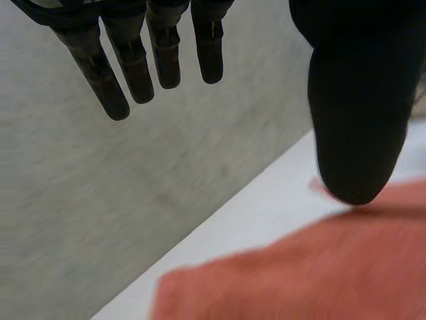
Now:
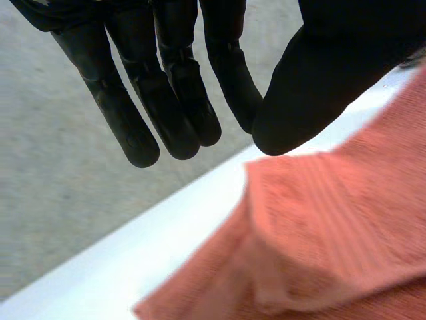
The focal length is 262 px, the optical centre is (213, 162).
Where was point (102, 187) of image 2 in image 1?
[100, 258]
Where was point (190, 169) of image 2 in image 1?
[178, 229]
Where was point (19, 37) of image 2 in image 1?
[19, 134]
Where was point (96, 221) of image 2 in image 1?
[97, 290]
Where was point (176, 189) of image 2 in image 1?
[168, 248]
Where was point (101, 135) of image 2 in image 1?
[97, 211]
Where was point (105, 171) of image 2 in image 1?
[102, 242]
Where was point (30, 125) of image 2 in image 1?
[32, 212]
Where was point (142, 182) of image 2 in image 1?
[136, 247]
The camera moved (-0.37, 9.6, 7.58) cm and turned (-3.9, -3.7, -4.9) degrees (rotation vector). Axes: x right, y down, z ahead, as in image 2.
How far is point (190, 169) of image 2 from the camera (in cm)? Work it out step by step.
Match in image 1: (178, 229)
Lens distortion: small
With the camera's turn undone = (178, 229) rotated by (3.9, 3.7, 4.9) degrees = (191, 207)
Parallax in y = 207 - 169 = 38 px
Pixels from centre = 207 - 162 = 45 px
Depth = (focal length · move down - pixels from centre · move ahead) / parallax = (262 · 9.6 - 45 · 7.58) / 38 = (2515.2 - 341.1) / 38 = 2174.1 / 38 = 57.2 cm
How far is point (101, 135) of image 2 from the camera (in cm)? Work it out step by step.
Match in image 1: (97, 211)
Lens distortion: small
With the camera's turn undone = (97, 211) rotated by (3.9, 3.7, 4.9) degrees = (115, 183)
Parallax in y = 183 - 135 = 48 px
Pixels from centre = 183 - 162 = 21 px
Depth = (focal length · move down - pixels from centre · move ahead) / parallax = (262 · 9.6 - 21 · 7.58) / 48 = (2515.2 - 159.18) / 48 = 2356.02 / 48 = 49.1 cm
